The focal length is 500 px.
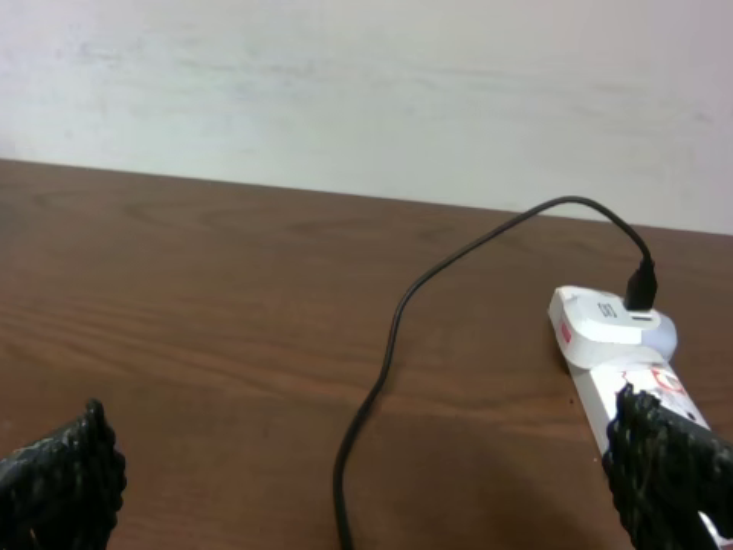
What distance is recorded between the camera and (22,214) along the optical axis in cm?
51.6

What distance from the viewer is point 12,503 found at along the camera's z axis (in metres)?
0.06

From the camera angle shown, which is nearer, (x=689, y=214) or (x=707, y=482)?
(x=707, y=482)

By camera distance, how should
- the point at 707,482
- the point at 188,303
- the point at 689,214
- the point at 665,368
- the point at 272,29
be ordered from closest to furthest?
1. the point at 707,482
2. the point at 665,368
3. the point at 188,303
4. the point at 272,29
5. the point at 689,214

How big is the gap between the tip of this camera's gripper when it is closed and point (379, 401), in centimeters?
23.9

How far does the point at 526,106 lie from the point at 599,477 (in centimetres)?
39.9

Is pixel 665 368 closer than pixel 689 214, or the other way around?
pixel 665 368

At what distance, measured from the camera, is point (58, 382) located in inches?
12.57

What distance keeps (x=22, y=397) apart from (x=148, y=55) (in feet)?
1.35

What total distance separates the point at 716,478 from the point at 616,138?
565 millimetres

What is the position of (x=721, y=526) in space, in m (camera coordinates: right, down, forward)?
(0.048, 0.034, 0.067)

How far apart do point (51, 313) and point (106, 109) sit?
0.32 meters

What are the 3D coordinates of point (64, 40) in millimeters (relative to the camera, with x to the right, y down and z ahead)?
(-346, -269, 553)

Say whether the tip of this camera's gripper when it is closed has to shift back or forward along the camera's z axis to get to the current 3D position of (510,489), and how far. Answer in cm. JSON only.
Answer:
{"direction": "forward", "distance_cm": 18.4}

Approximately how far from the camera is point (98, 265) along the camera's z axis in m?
0.44

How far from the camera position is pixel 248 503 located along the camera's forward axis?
25.9 centimetres

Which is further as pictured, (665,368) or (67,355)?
(67,355)

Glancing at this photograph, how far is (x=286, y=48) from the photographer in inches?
21.24

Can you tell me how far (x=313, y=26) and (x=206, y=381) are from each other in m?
0.39

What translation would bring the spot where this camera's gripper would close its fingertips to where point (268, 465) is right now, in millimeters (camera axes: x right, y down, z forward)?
(-53, 74, 185)

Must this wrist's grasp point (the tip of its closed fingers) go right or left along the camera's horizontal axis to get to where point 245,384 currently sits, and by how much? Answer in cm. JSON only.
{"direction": "left", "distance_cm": 7.9}

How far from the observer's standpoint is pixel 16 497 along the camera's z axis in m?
0.07

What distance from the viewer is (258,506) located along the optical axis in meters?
0.26

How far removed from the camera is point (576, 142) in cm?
56.1

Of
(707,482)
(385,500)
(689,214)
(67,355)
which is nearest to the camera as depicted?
(707,482)

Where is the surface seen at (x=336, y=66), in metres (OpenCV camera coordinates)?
(-0.033, -0.231, 0.546)

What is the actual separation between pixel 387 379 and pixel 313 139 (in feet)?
1.14
